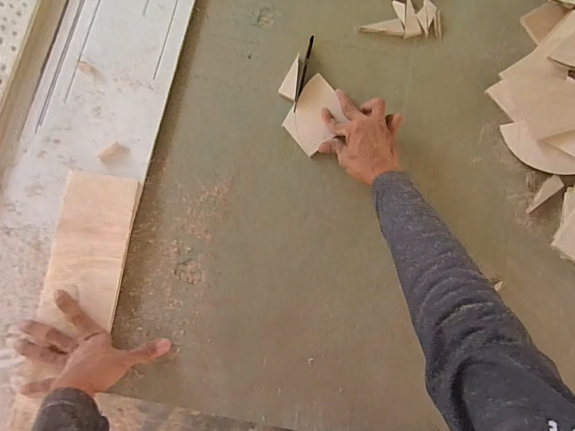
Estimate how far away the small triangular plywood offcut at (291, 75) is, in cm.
60.0
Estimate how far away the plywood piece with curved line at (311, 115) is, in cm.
57.9
